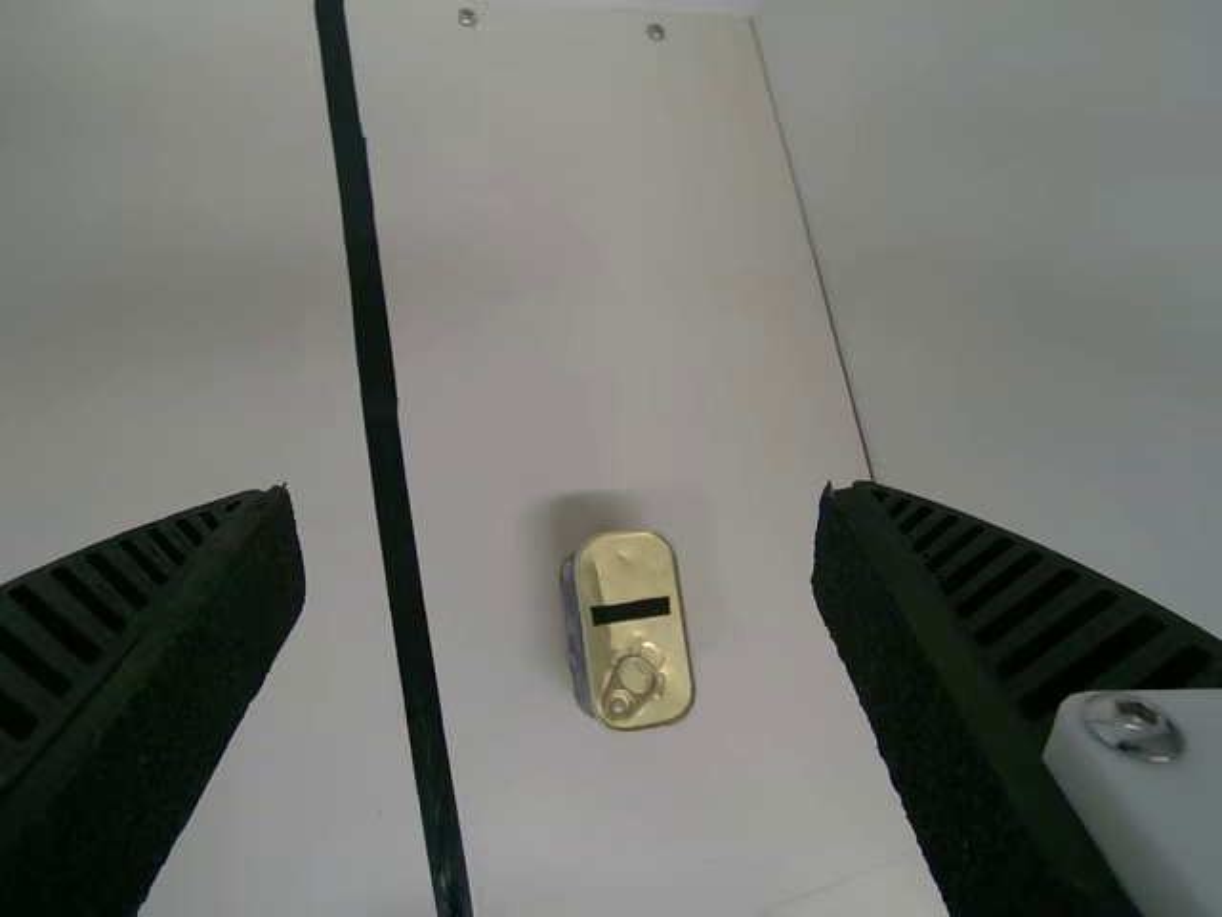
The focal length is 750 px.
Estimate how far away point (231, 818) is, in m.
0.354
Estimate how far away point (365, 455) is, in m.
0.416
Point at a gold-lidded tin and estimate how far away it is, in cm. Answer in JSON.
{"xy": [631, 663], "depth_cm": 38.4}
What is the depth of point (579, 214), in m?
0.495
